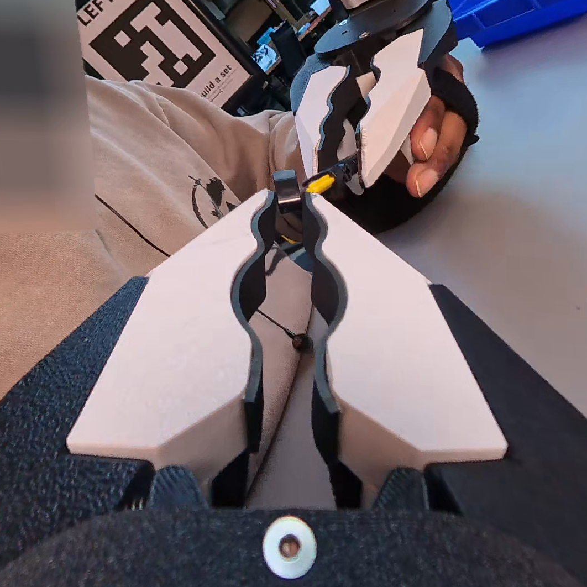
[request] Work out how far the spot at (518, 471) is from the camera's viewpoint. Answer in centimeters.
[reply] Roughly 6.5cm.
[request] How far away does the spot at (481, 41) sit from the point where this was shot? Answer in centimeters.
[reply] Roughly 45.8cm.
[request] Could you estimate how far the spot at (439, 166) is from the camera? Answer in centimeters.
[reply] Roughly 21.2cm.
